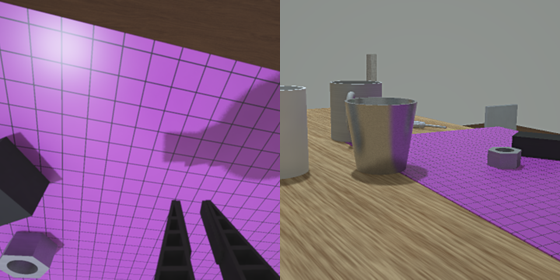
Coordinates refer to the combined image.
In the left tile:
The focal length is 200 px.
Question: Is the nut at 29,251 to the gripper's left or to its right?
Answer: Easy: left.

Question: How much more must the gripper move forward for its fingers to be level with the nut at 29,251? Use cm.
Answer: 2.4 cm ahead.

